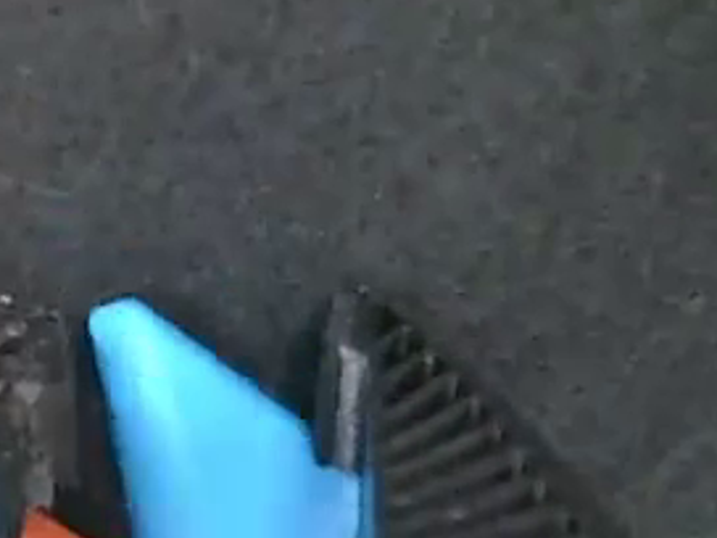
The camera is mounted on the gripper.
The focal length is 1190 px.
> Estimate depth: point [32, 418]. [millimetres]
Point [32, 418] sits about 108 millimetres away.
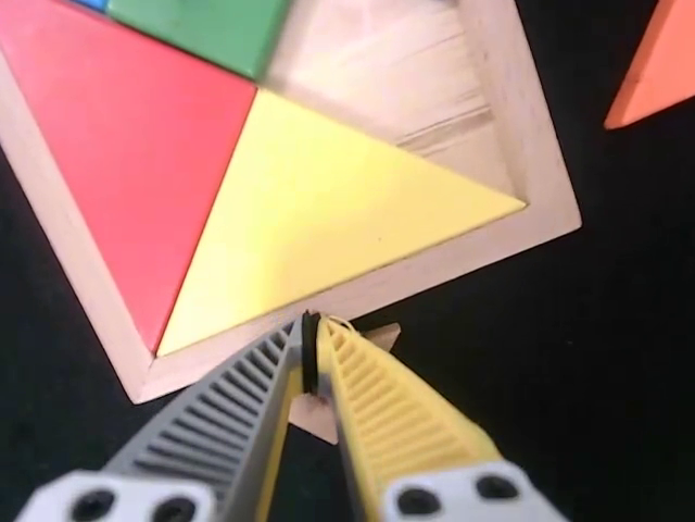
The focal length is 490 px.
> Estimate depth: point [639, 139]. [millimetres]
Point [639, 139] sits about 128 millimetres away.
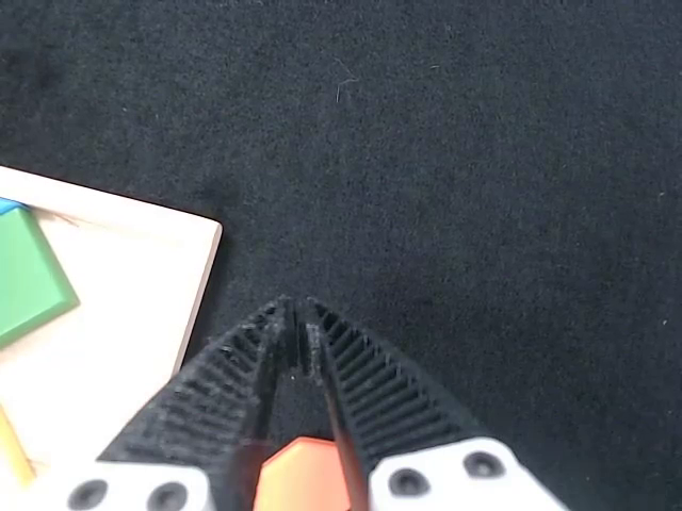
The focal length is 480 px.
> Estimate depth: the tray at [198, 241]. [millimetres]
The tray at [198, 241] sits about 161 millimetres away.
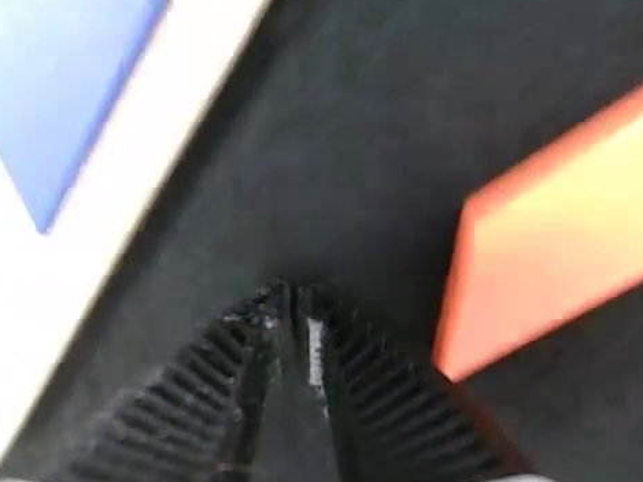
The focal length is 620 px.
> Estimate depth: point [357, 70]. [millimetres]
Point [357, 70] sits about 95 millimetres away.
